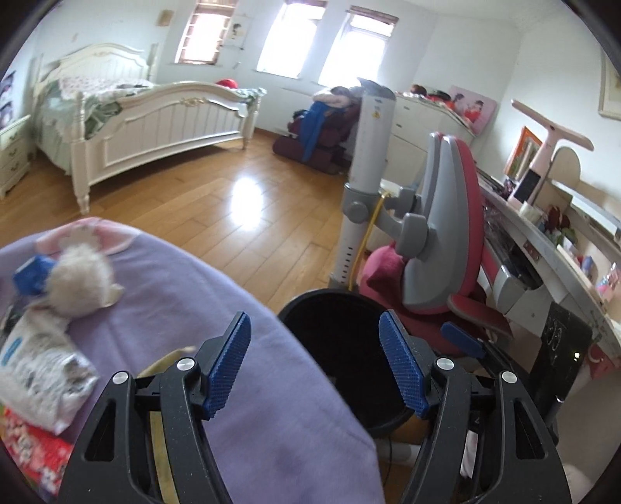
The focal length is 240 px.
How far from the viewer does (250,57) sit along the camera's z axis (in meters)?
2.505

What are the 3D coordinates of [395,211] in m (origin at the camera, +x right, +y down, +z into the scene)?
(0.235, -0.135, 0.643)

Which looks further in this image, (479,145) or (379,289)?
(479,145)

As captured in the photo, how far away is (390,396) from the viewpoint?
40.3cm

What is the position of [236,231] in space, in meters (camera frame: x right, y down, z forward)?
(-0.401, -0.145, 1.225)

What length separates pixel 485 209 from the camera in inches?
15.61

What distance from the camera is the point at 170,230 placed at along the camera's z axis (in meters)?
1.058

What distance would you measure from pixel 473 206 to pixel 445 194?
2.88 inches

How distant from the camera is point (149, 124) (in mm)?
1090

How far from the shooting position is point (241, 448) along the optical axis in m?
0.126

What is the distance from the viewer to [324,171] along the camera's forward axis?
2.456 metres

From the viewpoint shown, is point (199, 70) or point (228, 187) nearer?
point (228, 187)

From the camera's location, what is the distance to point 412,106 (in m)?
1.635

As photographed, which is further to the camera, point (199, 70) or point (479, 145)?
point (199, 70)

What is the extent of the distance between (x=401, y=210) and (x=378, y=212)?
151mm

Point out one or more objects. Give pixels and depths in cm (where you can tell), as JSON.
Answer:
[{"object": "purple-covered table", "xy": [233, 407], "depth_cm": 14.8}, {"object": "grey pole", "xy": [368, 163], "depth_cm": 51.0}, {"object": "white plush toy", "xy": [81, 279]}, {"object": "white wrapper", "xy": [35, 368]}, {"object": "red packet", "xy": [31, 453]}, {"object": "black bin", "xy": [337, 349], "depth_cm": 51.5}]

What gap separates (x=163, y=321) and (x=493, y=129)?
8.278 feet

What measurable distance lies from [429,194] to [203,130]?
1.856 m
